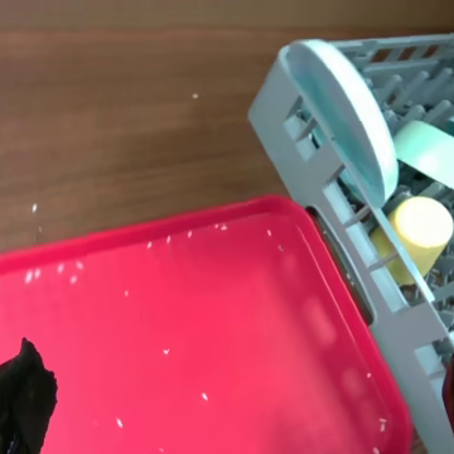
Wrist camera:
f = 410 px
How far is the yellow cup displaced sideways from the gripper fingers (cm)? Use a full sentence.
Relative to the jaws, the side-to-side position of the yellow cup is 16.8 cm to the right.
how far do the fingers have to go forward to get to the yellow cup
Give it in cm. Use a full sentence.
The yellow cup lies ahead of the gripper tips, along the gripper axis, by 29.3 cm.
